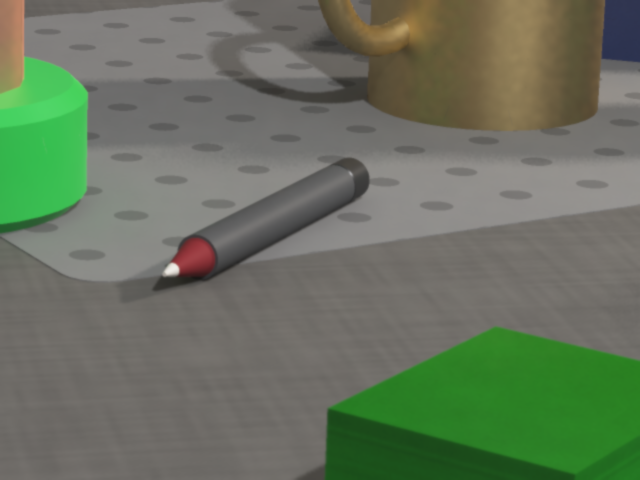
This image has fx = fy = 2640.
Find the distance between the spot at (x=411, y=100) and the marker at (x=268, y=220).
0.159 metres
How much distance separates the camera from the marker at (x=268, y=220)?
0.709 metres
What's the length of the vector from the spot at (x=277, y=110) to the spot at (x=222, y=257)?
0.187 metres
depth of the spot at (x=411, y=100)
0.857 metres
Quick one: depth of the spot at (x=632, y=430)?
0.508 metres
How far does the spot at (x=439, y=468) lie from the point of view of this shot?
0.502 metres
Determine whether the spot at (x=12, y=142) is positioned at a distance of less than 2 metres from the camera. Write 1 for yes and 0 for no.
1
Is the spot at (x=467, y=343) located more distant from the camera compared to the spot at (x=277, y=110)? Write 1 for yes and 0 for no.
0
